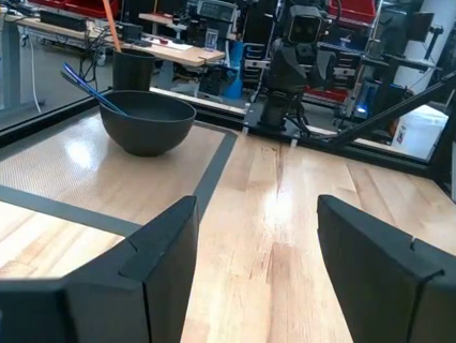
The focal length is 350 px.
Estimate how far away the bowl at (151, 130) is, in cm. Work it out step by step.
Actual size ≈ 12.9 cm
Edges: (103, 123), (192, 123)
Size in the image = 192 - 103 = 89 px
Depth = focal length * actual size / size in the image = 350 * 12.9 / 89 = 50.7 cm
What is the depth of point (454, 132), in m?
0.706
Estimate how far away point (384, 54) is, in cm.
344.4
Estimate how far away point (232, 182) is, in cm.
52.3
